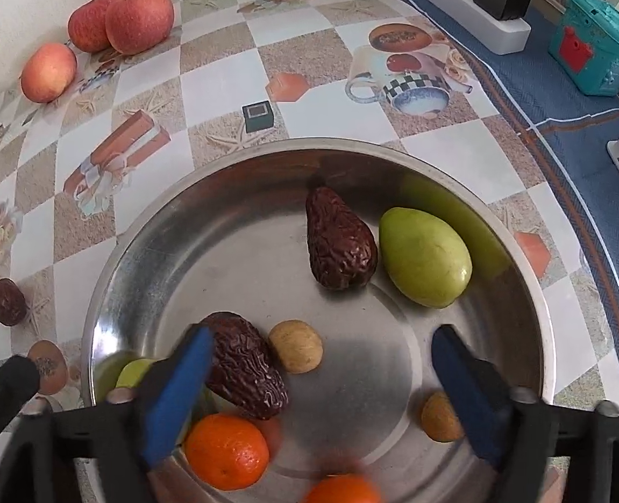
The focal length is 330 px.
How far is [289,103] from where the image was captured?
213mm

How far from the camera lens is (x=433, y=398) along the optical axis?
0.138 m

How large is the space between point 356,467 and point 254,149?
6.88 inches

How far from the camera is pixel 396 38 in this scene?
219 millimetres

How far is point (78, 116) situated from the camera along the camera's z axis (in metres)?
0.236

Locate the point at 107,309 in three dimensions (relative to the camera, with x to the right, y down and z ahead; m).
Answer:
(-0.108, 0.031, 0.151)

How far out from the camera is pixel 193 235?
17.8 centimetres

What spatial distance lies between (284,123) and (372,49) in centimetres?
9.7

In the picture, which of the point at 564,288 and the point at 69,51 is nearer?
the point at 564,288

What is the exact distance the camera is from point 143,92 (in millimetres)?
230

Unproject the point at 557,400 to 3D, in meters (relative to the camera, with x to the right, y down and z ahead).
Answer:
(0.142, 0.088, 0.137)

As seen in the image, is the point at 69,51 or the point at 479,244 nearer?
the point at 479,244

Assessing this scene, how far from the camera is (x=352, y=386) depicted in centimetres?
15.6

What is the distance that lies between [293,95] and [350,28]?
88 millimetres

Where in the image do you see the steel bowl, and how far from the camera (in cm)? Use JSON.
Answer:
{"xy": [143, 248], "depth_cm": 16.3}

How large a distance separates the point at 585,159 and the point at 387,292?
0.639 feet

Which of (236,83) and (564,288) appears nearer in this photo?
(564,288)

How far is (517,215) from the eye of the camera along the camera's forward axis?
0.568ft
